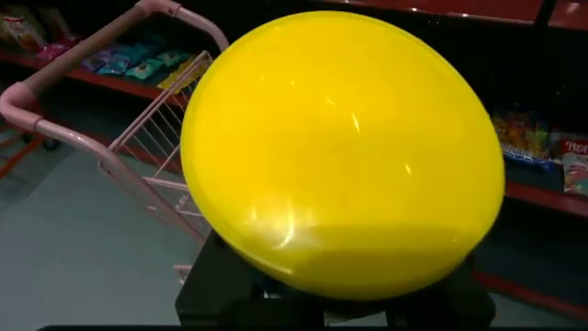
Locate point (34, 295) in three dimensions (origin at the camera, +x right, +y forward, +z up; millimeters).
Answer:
(-1039, 1199, -503)

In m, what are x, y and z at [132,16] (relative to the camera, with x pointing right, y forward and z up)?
(-0.347, 0.642, 0.329)

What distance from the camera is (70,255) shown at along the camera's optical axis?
1.285 m

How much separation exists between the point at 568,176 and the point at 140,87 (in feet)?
4.432

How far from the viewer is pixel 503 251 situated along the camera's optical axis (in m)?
1.061

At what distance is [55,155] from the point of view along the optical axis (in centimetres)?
161.3

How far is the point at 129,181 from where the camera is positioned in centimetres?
48.6

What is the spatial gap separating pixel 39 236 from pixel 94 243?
0.908 feet

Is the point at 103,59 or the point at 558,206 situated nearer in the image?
the point at 558,206

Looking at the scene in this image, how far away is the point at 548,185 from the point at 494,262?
0.423m

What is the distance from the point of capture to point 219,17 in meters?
1.097

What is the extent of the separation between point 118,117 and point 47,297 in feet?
3.269

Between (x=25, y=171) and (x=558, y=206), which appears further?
(x=25, y=171)

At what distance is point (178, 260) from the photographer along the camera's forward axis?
3.992 feet

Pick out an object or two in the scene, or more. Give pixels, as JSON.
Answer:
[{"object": "yellow balloon", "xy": [340, 148]}]

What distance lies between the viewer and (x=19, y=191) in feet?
4.925

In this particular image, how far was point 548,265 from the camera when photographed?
1026 mm

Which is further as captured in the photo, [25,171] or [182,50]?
[25,171]
